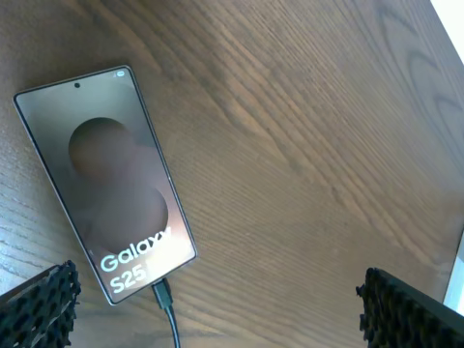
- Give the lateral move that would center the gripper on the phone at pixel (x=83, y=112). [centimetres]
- left 9.6 centimetres
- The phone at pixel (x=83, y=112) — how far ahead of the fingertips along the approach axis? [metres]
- 0.137 metres
